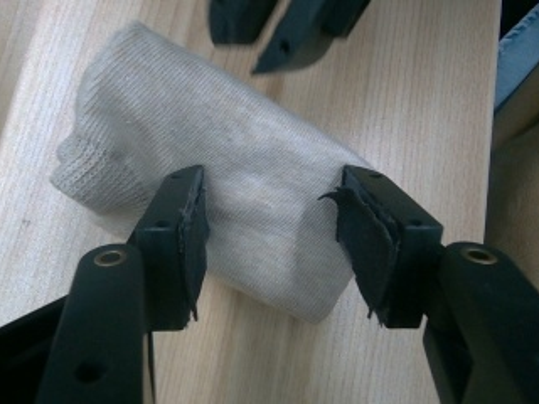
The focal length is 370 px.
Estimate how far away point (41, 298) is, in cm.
12.0
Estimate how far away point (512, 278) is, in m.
0.062
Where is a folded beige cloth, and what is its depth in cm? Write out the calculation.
Location: (228, 192)
Endpoints: (76, 94), (335, 239)
Size in pixels = sqrt((335 - 76)^2 + (239 - 94)^2) = 297 px
True size ≈ 7.7 cm
Distance = focal length * true size / size in pixels = 370 * 7.7 / 297 = 9.6 cm
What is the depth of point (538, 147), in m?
0.168
